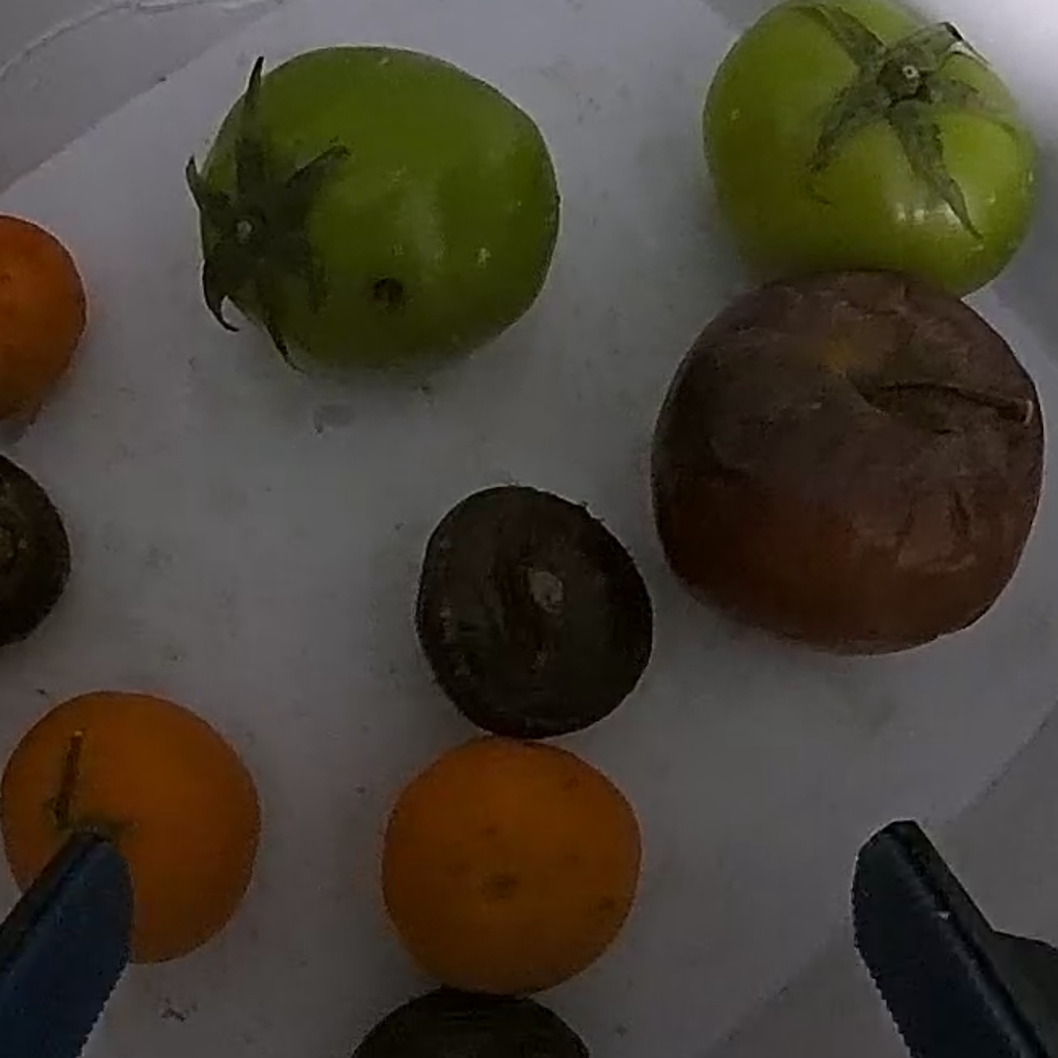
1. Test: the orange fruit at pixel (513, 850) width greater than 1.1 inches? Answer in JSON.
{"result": true}
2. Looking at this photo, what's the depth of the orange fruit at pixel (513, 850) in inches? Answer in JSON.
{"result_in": 6.0}
